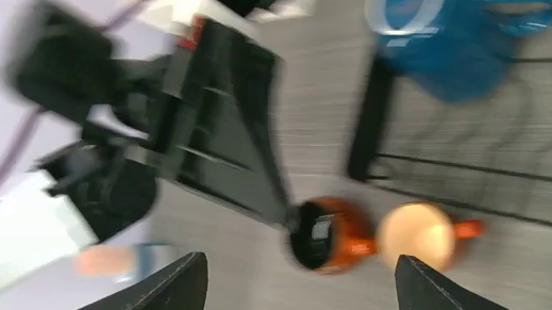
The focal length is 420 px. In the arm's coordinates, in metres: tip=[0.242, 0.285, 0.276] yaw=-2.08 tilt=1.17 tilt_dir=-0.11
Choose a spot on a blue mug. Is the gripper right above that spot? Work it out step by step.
Blue mug: pixel (434, 21)
Spot straight below the gripper: (518, 270)
Error right in the image ≈ 0.001 m
Error up in the image ≈ 0.152 m
Image right, in the arm's axes = (cos(yaw), sin(yaw)) = (cos(-2.08), sin(-2.08)) = (-0.487, -0.873)
Image up, in the arm's axes = (-sin(yaw), cos(yaw)) = (0.873, -0.487)
Move = error right × image right + error up × image up = 0.001 × (-0.487, -0.873) + 0.152 × (0.873, -0.487) = (0.132, -0.075) m
New position = tip + move = (0.242, 0.285) + (0.132, -0.075) = (0.374, 0.210) m
Distance to move = √(0.132² + (-0.075)²) = 0.152 m
Lined up (within 0.02 m)? 0.152 ≥ 0.02, so no
